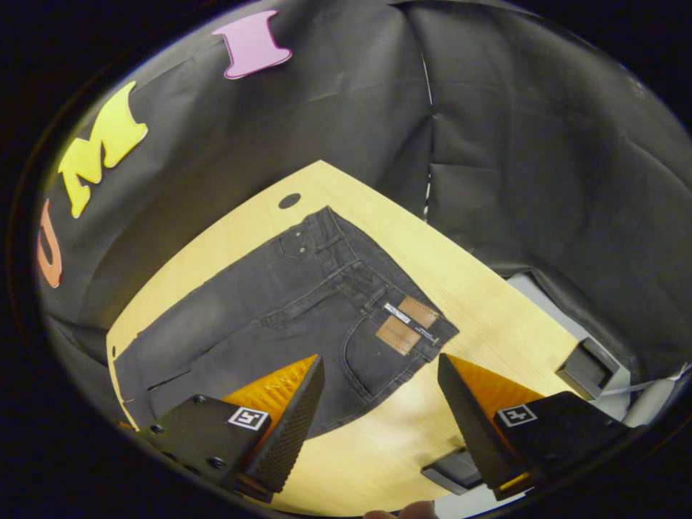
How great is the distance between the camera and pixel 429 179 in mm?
864

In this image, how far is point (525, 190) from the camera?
2.092ft

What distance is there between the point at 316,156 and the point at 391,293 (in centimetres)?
56.4

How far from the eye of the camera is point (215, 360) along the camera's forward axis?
254mm

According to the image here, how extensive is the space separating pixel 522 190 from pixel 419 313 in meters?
0.813

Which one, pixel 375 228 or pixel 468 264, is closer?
pixel 468 264

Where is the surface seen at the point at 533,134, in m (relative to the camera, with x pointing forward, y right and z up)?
(0.440, 0.558, 0.460)

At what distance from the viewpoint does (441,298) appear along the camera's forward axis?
9.41 inches

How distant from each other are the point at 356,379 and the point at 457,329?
0.112 m

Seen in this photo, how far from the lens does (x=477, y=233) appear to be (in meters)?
0.962

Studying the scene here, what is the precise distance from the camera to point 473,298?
226 mm

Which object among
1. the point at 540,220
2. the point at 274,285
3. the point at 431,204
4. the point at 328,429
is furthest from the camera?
the point at 431,204

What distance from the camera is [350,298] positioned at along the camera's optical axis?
0.252m

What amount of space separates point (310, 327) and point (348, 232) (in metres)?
0.161

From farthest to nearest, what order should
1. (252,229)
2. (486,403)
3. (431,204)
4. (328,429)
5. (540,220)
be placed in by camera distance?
(431,204)
(540,220)
(252,229)
(328,429)
(486,403)

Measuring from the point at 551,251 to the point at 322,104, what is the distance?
110.0 centimetres

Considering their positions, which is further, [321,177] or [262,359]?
[321,177]

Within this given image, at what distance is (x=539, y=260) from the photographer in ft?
2.697

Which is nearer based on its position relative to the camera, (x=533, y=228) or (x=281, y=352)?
(x=281, y=352)

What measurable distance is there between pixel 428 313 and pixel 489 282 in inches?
3.76

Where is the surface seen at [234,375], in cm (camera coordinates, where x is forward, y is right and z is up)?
(23.3, -14.6, -16.1)

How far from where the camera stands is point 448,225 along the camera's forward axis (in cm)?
99.6

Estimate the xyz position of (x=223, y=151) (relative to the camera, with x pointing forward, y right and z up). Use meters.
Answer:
(0.493, -0.337, 0.321)
